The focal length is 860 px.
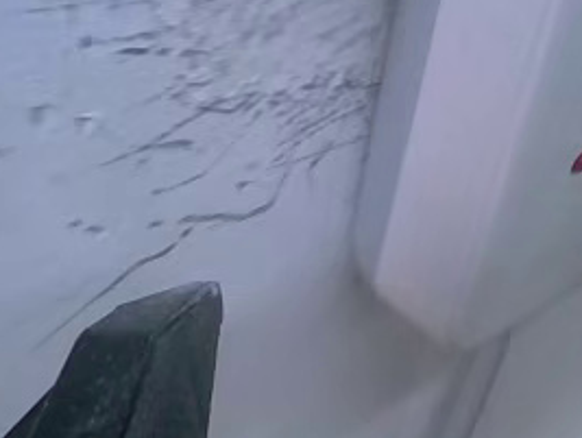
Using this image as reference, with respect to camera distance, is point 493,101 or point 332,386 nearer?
point 493,101

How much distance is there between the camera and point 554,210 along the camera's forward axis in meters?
0.127

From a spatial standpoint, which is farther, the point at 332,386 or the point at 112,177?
the point at 332,386

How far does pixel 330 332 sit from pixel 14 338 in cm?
6.1

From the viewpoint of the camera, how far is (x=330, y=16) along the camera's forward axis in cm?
11.9

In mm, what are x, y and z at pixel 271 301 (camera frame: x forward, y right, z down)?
(144, -3, 14)

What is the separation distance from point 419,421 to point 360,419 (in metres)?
0.026

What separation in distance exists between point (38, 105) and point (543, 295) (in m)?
0.086

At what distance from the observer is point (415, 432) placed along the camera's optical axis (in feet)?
0.679

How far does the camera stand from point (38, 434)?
7.0cm

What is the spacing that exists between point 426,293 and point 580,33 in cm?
4.6

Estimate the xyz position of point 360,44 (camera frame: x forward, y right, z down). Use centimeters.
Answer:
(12.6, 1.0, -2.5)

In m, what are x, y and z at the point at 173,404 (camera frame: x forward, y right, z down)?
(0.081, -0.011, 0.017)

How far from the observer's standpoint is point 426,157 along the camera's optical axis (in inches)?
4.79

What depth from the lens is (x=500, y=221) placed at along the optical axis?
4.68 inches

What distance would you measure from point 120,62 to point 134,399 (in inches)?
1.80

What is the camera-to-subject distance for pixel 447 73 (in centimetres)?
11.4

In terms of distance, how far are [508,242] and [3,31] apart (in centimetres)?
7.3

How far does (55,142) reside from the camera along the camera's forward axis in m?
0.104

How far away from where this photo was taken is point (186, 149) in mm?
116

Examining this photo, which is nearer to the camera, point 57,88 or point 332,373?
point 57,88
